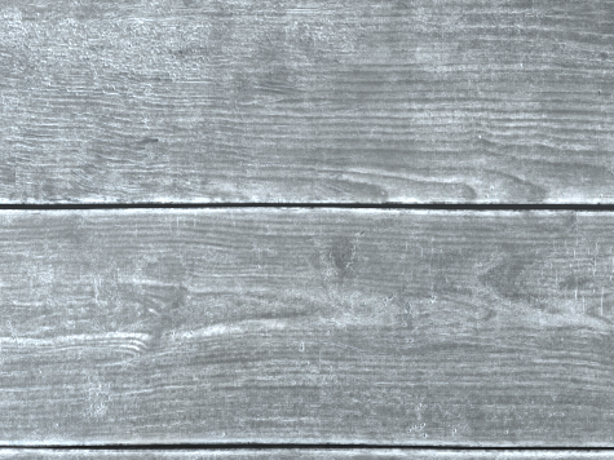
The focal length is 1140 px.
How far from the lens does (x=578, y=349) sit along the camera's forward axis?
2.70 ft

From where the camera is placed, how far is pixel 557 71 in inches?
32.6

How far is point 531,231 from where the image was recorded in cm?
83

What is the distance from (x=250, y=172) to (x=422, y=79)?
0.14 meters

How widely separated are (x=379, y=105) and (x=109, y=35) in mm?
209

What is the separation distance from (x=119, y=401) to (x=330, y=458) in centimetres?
16

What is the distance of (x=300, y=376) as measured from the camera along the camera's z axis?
0.84 meters

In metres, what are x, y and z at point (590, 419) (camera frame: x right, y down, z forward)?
(0.20, 0.14, 0.82)

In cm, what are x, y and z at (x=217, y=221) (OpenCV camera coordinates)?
(-6, -1, 85)

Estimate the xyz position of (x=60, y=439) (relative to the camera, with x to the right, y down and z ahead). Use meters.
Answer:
(-0.18, 0.15, 0.86)

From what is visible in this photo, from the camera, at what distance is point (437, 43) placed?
0.84 m

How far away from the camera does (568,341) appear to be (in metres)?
0.82

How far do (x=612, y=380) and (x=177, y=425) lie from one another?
315 millimetres

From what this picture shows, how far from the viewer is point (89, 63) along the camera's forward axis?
0.86 m

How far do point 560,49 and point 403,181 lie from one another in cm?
15

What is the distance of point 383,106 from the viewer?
2.75 feet

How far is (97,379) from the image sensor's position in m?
0.85

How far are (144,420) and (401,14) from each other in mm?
350
